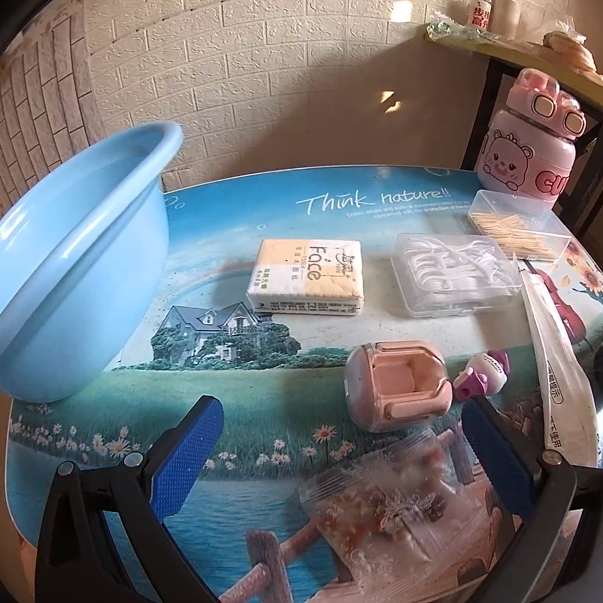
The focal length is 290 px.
Operator: From the viewpoint of someone looking back toward the camera, is the toothpick box @ (515, 223) on their right or left?
Options: left | right
Robot: left
Operator: To bring the pink case @ (399, 385) to the middle of the view, should the image content be dragged left or right?
Options: right | left
Robot: left
Operator: If this picture were rotated 180 degrees, would the tissue pack end up to the left or right of the long white packet @ (561, 371)?
Options: right | left
Robot: right
Operator: Stitching this image onto the right end of a panorama, would the toothpick box @ (515, 223) sit nearer the stitch line than the far edge?
Options: no | yes
Robot: no
Operator: Which way must the camera pan, right or left, for the pink case @ (399, 385) to arrive at the middle of the frame?
Options: right | left
Robot: right
Operator: In an unmirrored copy of the camera image, which side of the long white packet @ (561, 371) would the tissue pack appear on: left or right?
Options: left | right
Robot: left
